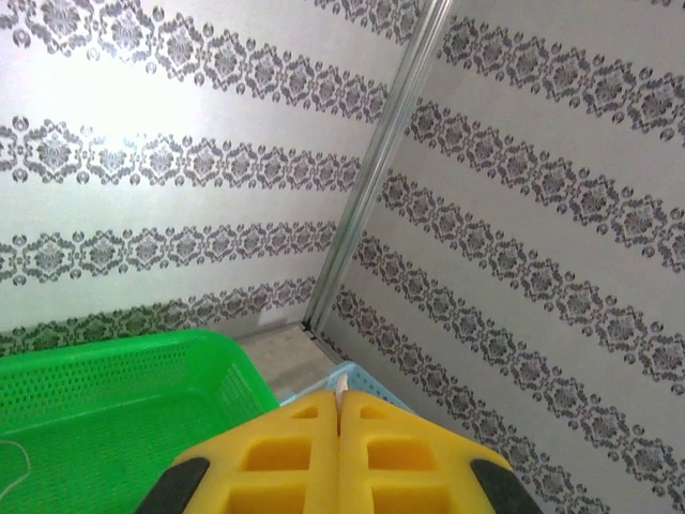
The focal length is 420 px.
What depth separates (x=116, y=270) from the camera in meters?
0.574

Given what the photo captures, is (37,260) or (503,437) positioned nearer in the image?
(37,260)

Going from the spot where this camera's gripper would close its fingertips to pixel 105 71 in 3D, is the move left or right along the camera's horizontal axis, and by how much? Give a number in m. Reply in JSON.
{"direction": "left", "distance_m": 0.243}

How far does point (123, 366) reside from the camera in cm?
57.2

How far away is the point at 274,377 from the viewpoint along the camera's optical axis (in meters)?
0.749

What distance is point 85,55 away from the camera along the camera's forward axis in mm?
419

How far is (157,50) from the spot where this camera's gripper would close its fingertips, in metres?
0.495

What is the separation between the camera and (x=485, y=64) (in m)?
0.652

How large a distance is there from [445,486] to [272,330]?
84.4 centimetres

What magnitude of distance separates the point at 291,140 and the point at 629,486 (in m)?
0.698

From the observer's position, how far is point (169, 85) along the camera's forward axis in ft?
1.605

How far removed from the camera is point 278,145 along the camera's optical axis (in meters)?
0.646

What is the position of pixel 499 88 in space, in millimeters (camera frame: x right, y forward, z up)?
(252, 642, 264)

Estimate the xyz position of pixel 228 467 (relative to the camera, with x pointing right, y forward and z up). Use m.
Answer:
(-0.016, 0.062, -0.031)

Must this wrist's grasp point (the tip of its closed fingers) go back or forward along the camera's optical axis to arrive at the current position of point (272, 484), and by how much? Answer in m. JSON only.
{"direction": "back", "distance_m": 0.034}

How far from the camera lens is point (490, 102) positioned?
0.654 meters

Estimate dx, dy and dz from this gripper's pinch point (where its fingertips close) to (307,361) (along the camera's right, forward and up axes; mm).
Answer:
(-54, 725, -161)

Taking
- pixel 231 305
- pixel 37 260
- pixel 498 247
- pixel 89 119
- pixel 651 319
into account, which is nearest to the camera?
pixel 89 119

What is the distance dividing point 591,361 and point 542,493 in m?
0.239

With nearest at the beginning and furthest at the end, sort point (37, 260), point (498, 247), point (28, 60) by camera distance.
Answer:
point (28, 60) < point (37, 260) < point (498, 247)

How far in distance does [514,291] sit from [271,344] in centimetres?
45.3

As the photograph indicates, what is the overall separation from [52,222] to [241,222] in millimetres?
264

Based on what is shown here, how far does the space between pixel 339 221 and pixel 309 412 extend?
2.540ft

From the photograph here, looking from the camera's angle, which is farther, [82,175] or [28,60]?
[82,175]

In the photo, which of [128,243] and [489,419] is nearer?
[128,243]

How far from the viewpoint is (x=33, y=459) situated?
48.9 centimetres

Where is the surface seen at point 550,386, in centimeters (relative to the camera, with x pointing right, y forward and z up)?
(33.0, 63.9, -19.2)
